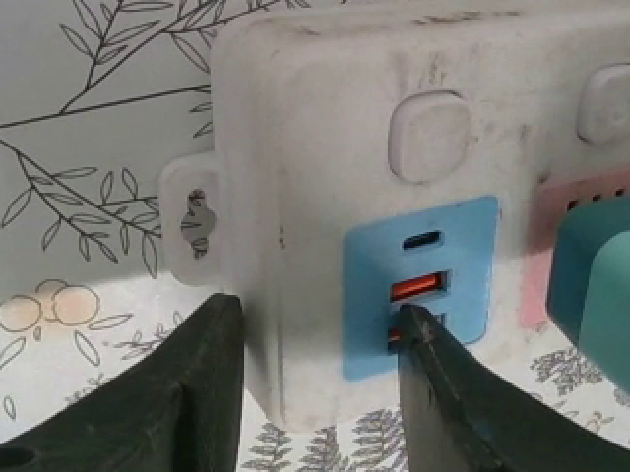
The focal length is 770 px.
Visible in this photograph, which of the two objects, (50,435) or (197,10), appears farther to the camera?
(197,10)

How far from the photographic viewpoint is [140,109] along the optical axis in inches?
5.56

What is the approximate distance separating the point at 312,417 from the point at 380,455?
0.223 feet

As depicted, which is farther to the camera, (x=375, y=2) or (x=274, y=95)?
(x=375, y=2)

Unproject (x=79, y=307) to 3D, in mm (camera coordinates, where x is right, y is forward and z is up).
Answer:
(-47, 154, -14)

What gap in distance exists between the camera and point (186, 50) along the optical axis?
14.0cm

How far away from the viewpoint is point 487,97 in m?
0.136

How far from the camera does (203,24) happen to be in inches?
5.50

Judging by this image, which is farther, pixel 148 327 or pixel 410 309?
pixel 148 327

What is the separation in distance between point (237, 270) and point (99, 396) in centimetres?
5.5

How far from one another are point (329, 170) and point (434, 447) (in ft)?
0.163

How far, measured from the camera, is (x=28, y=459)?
7.3 cm

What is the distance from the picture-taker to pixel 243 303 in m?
0.149

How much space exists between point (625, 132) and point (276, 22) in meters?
0.074

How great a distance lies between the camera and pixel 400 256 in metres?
0.143

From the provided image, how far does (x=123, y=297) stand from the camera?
157 millimetres

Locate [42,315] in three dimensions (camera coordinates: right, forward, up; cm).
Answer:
(-5.3, 15.1, -1.6)
